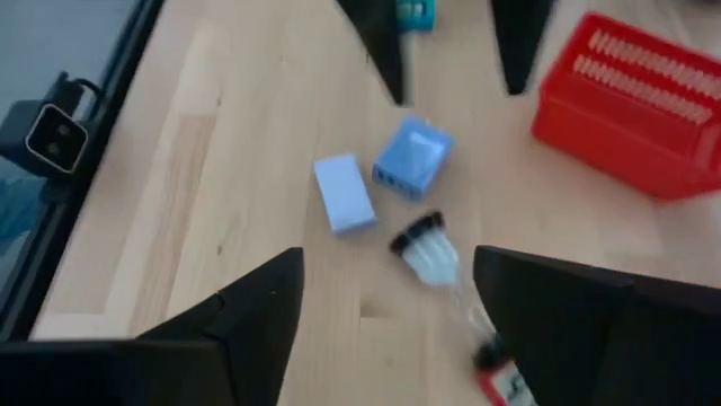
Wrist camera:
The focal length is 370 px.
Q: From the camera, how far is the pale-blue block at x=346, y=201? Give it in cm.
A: 28.6 centimeters
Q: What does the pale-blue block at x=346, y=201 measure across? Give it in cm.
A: 3.4 centimeters
